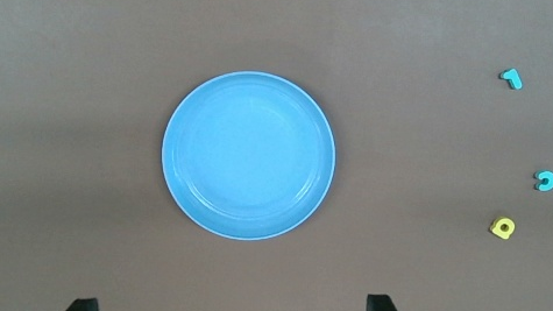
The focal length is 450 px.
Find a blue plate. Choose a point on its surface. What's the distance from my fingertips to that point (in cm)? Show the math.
Where the fingertips would meet: at (236, 307), depth ≈ 16.4 cm
Blue plate: at (249, 149), depth ≈ 53.6 cm
Ahead = object depth − fingertip depth = 53.6 − 16.4 = 37.2 cm
Right of the fingertips ≈ -0.7 cm
Down from the fingertips ≈ -4.7 cm
Total distance = √(ahead² + right² + down²) = √(37.2² + (-0.7)² + (-4.7)²) = 37.5 cm
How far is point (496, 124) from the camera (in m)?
0.544
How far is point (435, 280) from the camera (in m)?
0.576
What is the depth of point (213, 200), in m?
0.544
